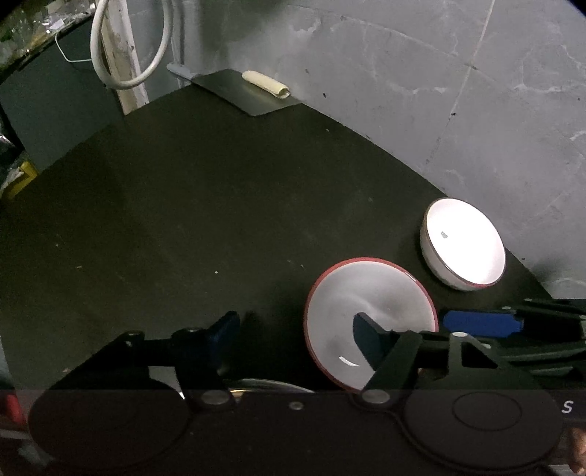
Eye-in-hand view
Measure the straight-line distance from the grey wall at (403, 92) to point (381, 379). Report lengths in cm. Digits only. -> 28
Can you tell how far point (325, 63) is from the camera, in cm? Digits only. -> 28
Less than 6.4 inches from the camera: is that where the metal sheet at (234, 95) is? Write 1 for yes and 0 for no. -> 0
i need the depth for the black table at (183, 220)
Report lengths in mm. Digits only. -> 238
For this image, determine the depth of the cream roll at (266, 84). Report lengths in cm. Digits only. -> 34
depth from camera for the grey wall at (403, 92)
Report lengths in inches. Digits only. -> 9
